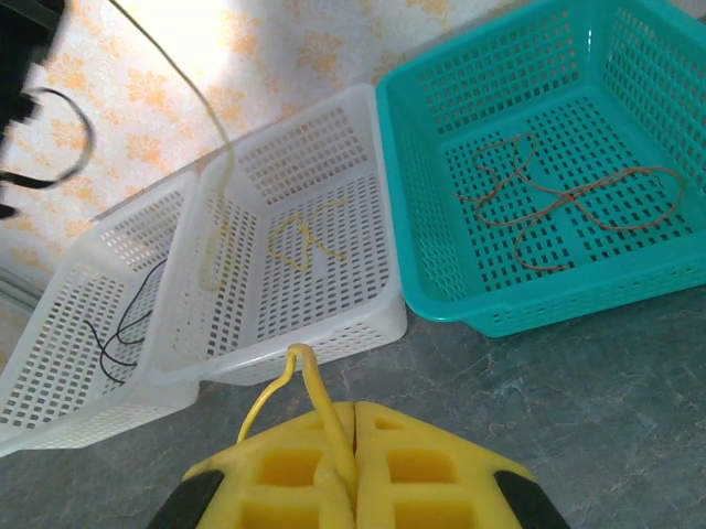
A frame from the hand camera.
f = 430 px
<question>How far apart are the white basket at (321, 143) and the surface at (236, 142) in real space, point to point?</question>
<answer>122 millimeters</answer>
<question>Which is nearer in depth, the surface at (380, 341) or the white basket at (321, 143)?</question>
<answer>the surface at (380, 341)</answer>
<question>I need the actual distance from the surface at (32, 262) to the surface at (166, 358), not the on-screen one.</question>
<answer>554 millimeters</answer>
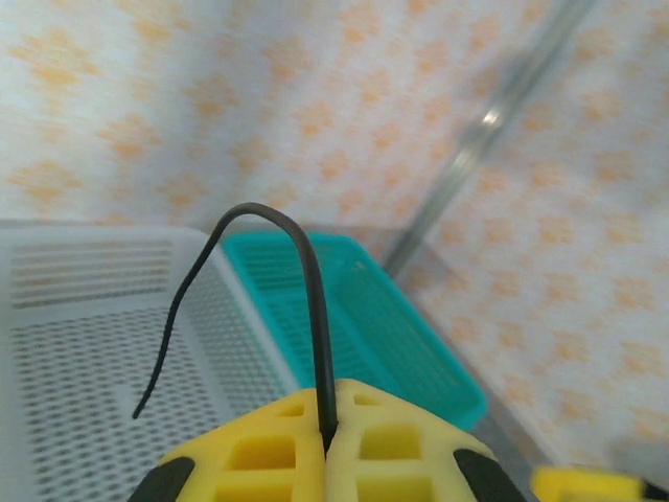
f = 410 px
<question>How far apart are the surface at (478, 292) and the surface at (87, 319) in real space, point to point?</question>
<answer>633 millimeters</answer>
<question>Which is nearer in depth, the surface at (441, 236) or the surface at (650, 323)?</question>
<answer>the surface at (650, 323)</answer>
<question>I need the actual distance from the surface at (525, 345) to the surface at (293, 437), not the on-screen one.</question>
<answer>734 millimeters</answer>
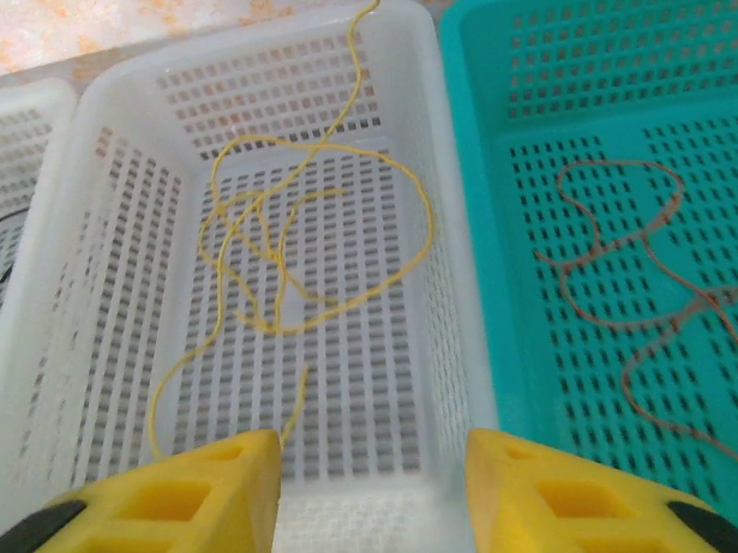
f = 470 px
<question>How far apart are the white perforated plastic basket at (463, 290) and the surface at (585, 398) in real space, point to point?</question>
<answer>121 millimeters</answer>
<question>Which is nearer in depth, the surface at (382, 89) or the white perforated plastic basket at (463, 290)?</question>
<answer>the white perforated plastic basket at (463, 290)</answer>
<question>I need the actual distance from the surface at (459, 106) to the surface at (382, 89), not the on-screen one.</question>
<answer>122 millimeters</answer>
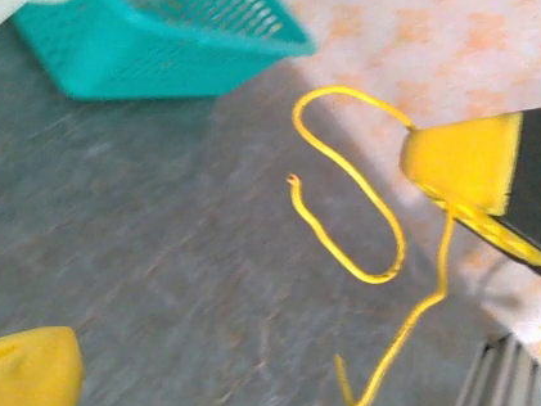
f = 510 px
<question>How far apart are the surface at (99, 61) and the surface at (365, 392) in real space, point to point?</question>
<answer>310 millimeters</answer>
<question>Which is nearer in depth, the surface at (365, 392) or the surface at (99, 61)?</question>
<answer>the surface at (99, 61)</answer>
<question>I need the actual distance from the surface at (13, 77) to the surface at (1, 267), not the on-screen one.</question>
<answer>151 millimeters</answer>
